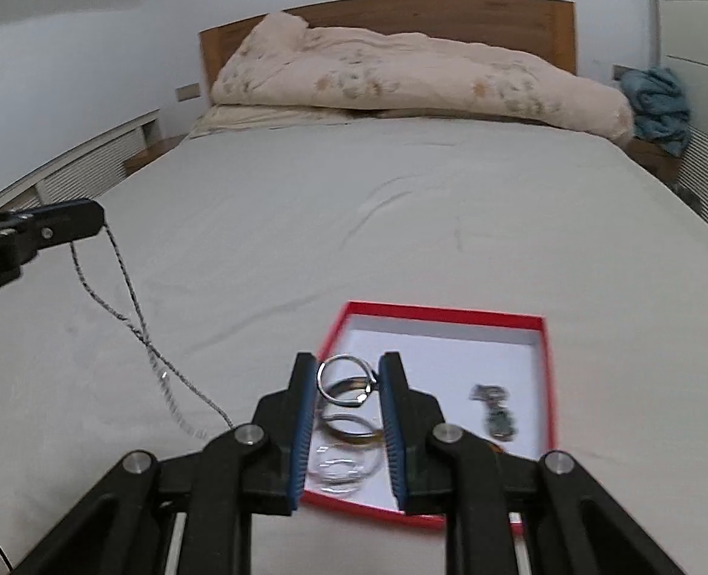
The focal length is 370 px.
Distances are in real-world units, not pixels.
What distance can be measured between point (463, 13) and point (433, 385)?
1628 millimetres

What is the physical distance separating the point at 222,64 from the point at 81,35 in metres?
0.812

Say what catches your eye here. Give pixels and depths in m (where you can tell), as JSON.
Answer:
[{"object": "silver ring", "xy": [347, 379]}, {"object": "thin twisted chain", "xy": [143, 336]}, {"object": "clear bangle", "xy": [344, 469]}, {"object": "red box", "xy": [544, 379], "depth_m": 0.302}]

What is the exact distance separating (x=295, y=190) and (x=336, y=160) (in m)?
0.202

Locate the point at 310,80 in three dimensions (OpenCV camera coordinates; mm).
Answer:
(-159, -765, 1228)

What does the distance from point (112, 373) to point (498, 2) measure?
1818 millimetres

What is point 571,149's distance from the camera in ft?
2.863

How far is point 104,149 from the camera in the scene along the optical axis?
153.8 centimetres

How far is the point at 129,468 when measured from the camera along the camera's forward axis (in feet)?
0.209

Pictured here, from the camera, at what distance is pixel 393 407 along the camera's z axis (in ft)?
0.313

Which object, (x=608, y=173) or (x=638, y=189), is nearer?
(x=638, y=189)

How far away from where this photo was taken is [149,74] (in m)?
1.711

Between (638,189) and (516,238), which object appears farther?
(638,189)

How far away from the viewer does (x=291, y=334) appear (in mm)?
411

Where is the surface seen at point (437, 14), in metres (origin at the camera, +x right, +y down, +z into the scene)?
(0.372, -1.186, 1.279)

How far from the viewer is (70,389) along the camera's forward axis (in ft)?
1.157

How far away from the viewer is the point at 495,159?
827mm

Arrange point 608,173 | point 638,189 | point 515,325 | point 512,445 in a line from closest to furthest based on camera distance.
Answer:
point 512,445 → point 515,325 → point 638,189 → point 608,173
